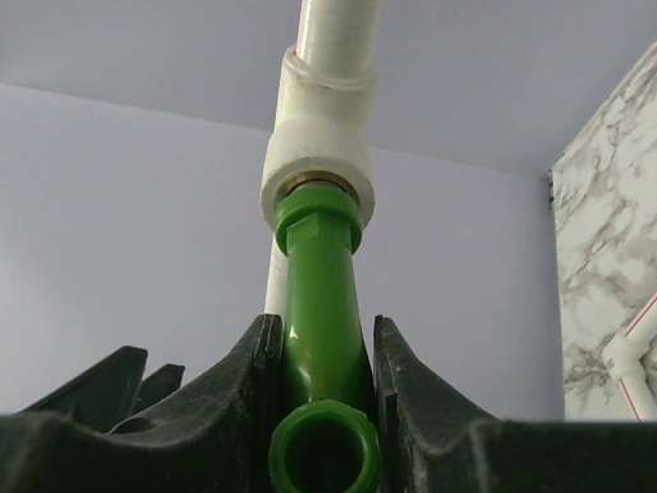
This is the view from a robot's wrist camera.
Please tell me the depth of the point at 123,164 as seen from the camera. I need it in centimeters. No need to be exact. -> 80 centimeters.
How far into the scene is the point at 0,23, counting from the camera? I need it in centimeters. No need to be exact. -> 73 centimeters.
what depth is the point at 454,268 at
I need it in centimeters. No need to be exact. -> 79 centimeters.
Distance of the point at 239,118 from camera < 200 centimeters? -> Yes.
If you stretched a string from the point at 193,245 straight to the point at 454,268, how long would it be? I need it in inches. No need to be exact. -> 16 inches.
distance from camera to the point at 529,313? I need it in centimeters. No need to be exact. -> 77 centimeters.
